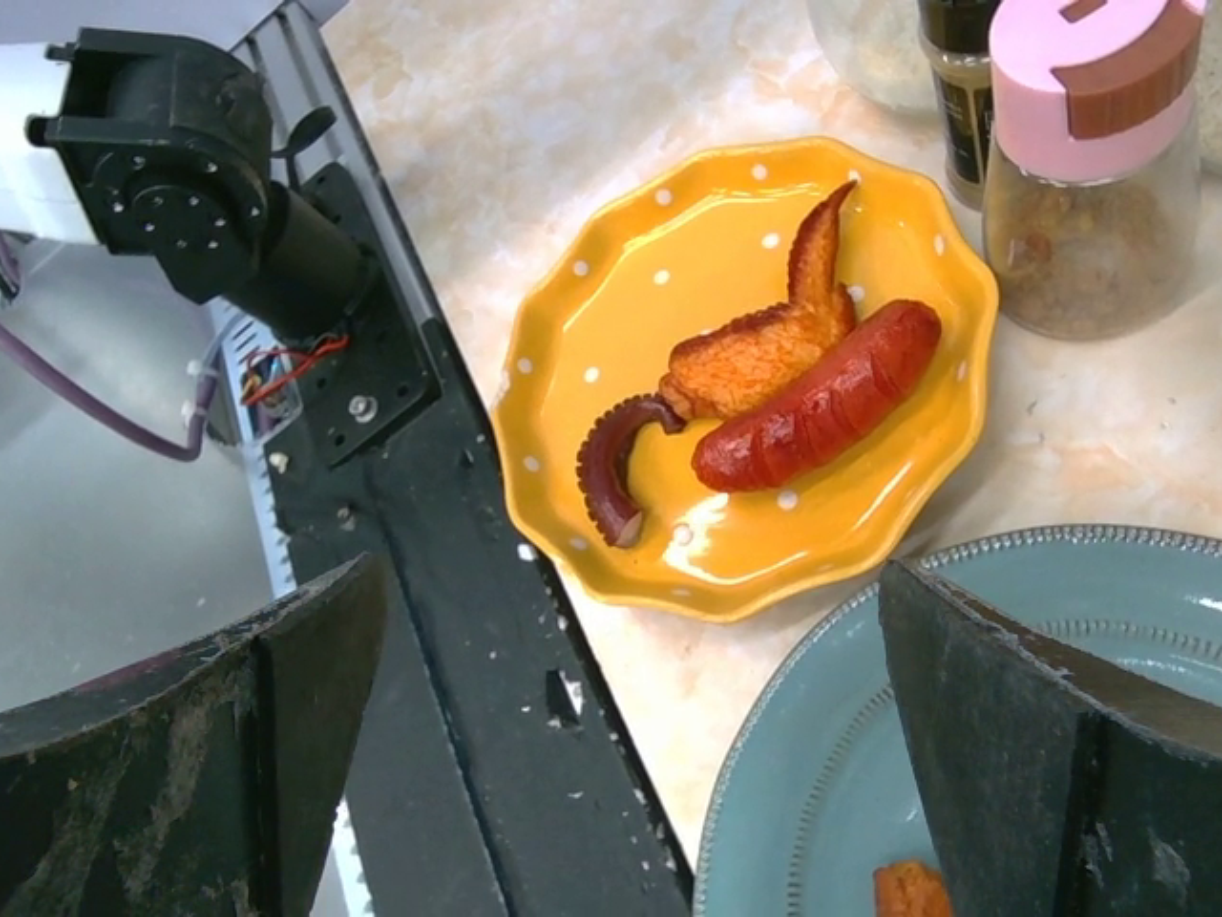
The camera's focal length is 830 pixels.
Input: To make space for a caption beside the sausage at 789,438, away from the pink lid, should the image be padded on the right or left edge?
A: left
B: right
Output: A
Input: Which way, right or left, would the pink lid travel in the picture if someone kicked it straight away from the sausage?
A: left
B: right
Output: B
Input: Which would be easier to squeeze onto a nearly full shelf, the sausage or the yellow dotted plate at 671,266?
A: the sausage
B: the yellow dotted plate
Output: A
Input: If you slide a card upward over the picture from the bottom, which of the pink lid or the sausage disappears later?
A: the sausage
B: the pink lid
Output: B
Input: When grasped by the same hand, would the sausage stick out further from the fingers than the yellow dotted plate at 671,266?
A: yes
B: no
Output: B
